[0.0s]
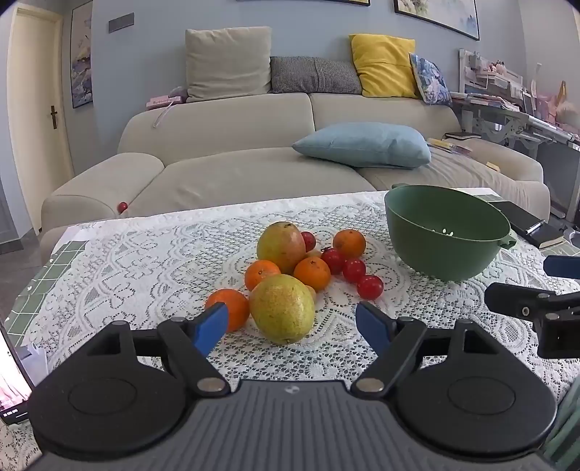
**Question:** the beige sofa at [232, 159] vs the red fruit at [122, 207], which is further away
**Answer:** the beige sofa

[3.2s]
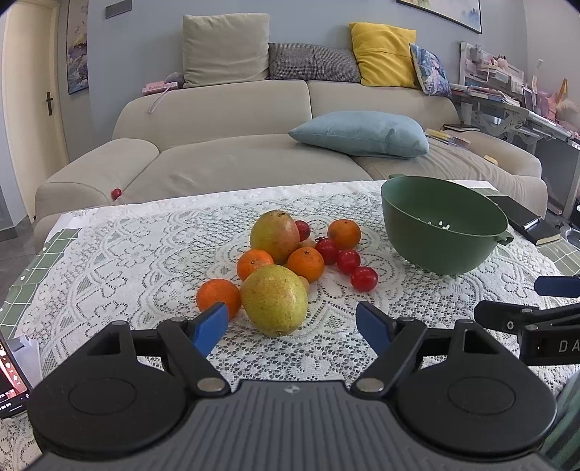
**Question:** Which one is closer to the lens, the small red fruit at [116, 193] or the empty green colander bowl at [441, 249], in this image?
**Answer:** the empty green colander bowl

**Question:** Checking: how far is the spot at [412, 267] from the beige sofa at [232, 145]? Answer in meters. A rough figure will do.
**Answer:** 0.77 meters

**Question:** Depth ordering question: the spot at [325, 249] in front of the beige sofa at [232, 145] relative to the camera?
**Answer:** yes

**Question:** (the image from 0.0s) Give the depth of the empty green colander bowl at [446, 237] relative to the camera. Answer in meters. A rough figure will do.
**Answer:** 0.27 meters

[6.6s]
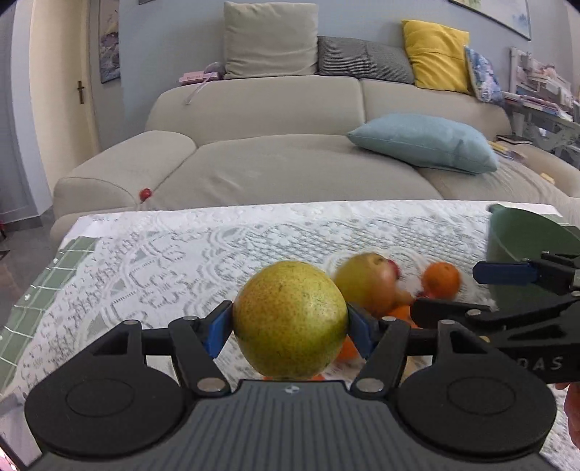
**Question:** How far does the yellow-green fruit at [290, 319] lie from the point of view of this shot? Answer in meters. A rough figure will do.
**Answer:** 0.12 meters

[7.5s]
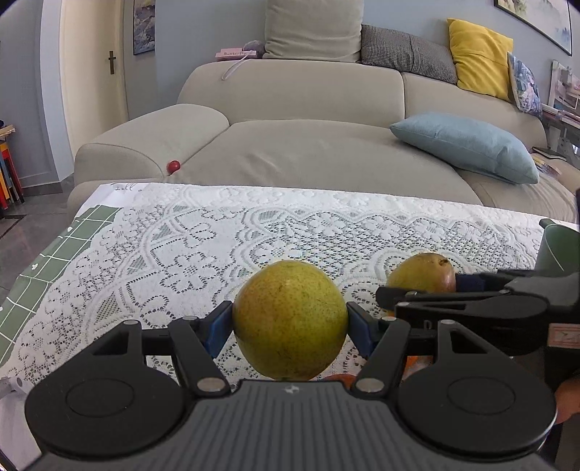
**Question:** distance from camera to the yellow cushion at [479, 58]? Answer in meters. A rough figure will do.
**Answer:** 0.84 meters

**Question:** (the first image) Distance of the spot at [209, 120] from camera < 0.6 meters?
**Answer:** no

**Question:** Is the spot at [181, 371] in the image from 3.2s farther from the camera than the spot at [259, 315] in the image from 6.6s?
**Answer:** no

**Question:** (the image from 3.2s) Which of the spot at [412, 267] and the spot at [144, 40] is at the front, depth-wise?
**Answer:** the spot at [412, 267]

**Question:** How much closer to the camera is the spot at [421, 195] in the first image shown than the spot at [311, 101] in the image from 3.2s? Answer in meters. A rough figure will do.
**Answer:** 0.79 meters

